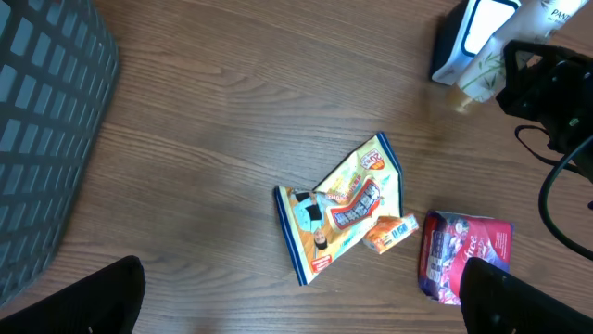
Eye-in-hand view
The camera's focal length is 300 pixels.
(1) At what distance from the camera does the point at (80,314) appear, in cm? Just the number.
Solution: 7.0
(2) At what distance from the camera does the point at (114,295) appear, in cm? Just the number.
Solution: 8.2
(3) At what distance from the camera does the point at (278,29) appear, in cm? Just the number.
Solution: 46.6
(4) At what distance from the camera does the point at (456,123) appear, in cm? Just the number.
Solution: 51.1
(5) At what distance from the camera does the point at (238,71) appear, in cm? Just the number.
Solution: 45.3
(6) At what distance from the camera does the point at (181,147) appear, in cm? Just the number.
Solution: 43.4
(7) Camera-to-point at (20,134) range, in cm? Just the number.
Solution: 25.6
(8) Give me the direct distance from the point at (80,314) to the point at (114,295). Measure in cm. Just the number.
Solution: 1.2
